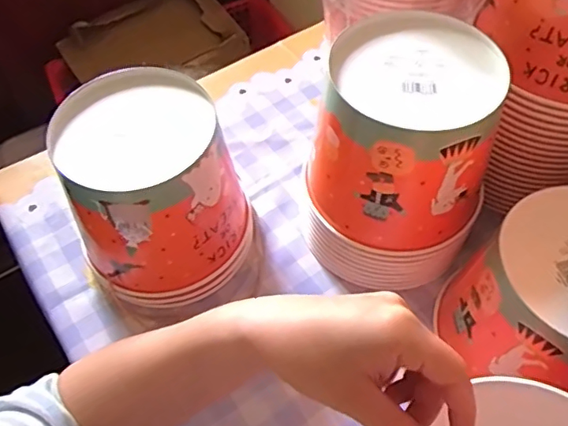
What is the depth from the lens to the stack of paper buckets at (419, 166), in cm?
47.8
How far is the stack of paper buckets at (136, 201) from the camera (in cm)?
48.5
